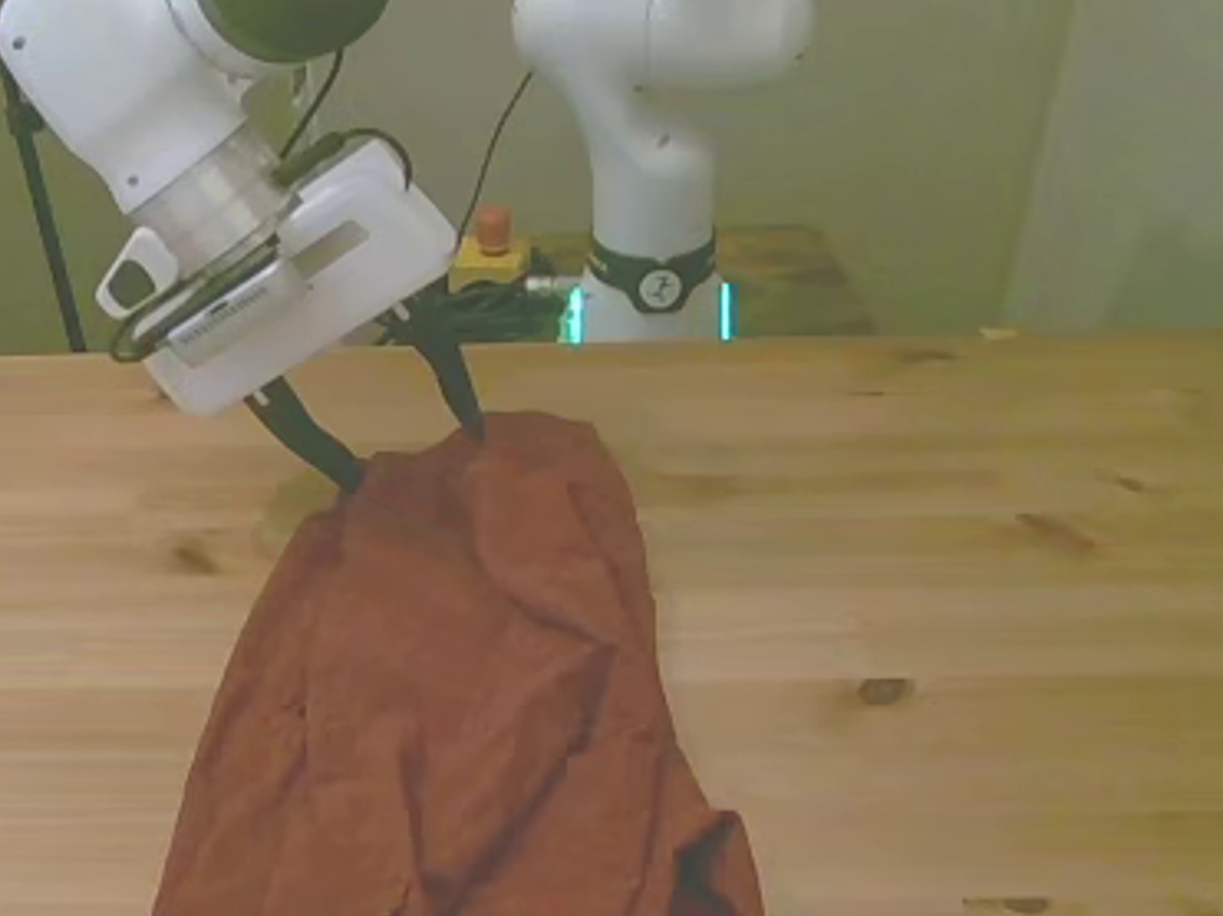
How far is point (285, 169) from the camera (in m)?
0.70
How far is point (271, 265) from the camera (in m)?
0.72
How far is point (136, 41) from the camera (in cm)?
65.9
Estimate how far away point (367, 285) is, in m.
0.72
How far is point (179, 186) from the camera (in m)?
0.68
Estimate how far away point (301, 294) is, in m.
0.73
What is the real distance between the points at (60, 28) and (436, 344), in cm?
25.9
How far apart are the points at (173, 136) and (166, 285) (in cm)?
8.6
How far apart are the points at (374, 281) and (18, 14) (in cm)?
22.3
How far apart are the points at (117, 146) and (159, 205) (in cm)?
3.7
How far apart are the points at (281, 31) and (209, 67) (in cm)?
9.2
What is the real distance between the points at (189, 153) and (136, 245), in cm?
6.4
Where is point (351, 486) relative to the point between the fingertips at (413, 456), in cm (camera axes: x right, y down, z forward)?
-3.9, 1.8, 0.7
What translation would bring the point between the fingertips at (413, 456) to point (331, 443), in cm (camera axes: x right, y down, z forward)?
-5.1, -0.8, 0.5
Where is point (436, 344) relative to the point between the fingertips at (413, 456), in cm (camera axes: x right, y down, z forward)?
1.5, -6.5, -4.4
